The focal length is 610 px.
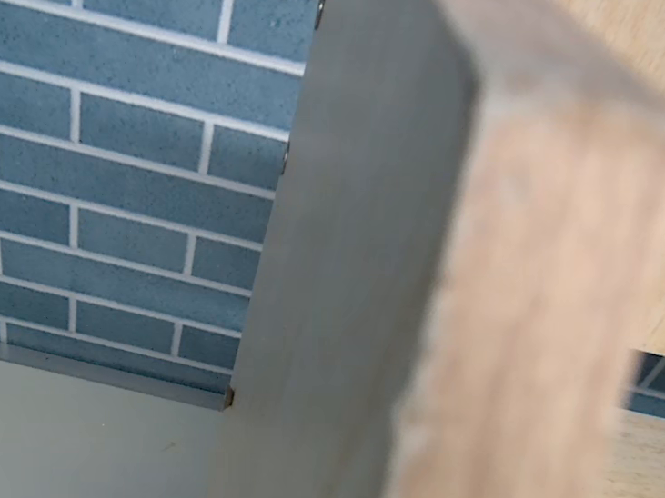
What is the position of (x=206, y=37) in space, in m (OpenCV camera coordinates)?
(-0.080, -0.120, 0.383)

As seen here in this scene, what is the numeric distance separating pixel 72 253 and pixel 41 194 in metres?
0.050

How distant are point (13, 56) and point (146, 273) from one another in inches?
6.67

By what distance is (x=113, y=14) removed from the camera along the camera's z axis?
0.375 m

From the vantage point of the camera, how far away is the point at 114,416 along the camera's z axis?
45.4 centimetres

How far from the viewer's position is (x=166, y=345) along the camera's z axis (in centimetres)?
50.1

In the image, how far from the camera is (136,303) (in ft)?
1.574

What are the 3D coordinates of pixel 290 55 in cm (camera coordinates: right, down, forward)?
(-2.9, -10.9, 38.9)

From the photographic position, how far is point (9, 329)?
0.499 meters

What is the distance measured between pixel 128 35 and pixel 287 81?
102 millimetres

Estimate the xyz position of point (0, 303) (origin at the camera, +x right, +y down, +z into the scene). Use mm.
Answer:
(-285, 44, 485)

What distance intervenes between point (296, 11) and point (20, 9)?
0.561ft

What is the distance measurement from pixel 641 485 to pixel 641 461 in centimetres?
1.1

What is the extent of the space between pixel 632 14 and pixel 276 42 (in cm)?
26.1

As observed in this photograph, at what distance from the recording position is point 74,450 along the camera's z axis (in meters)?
0.421

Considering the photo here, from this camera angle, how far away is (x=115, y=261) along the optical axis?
46.1 cm

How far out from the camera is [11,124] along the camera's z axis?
1.338 ft

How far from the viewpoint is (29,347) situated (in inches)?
19.94
